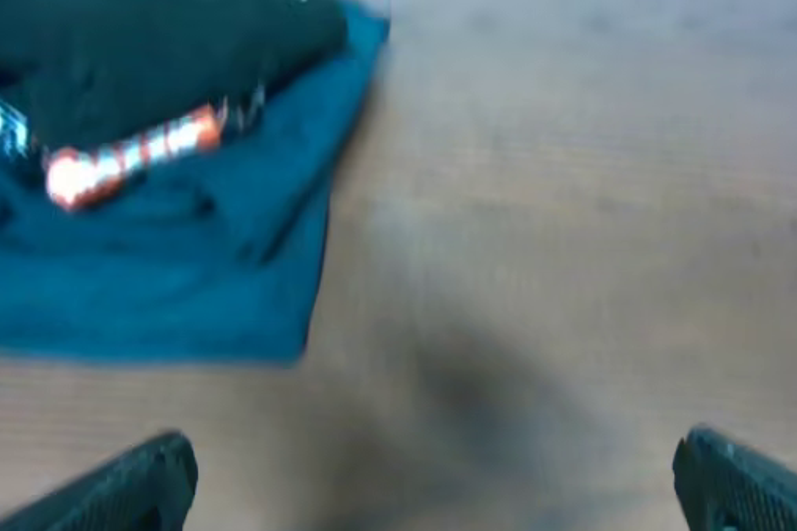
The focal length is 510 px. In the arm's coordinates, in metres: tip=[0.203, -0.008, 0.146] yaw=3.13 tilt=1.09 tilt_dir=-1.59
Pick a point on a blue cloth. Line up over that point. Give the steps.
Blue cloth: pixel (120, 260)
Going straight down, the gripper lands: below the image
Error right in the image ≈ -0.163 m
Error up in the image ≈ 0.133 m
Image right, in the arm's axes = (cos(yaw), sin(yaw)) = (cos(3.13), sin(3.13)) = (-1.000, 0.012)
Image up, in the arm's axes = (-sin(yaw), cos(yaw)) = (-0.012, -1.000)
Move = error right * image right + error up * image up = -0.163 * (-1.000, 0.012) + 0.133 * (-0.012, -1.000) = (0.161, -0.135) m
Target = tip + move = (0.203, -0.008) + (0.161, -0.135) = (0.364, -0.143) m
Length of the move = sqrt(0.161^2 + (-0.135)^2) = 0.210 m
Already lined up (within 0.02 m)? 0.210 >= 0.02, so no
